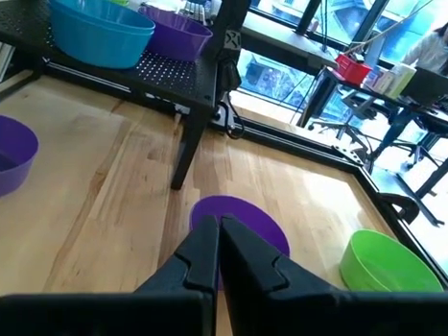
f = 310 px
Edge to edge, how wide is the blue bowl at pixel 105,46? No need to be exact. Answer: Roughly 5 cm.
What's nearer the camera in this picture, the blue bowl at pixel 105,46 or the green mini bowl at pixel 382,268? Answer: The blue bowl is nearer.
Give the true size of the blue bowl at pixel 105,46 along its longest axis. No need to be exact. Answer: It comes to about 10 cm.
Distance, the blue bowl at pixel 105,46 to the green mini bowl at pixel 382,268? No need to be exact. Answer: Estimated: 46 cm.
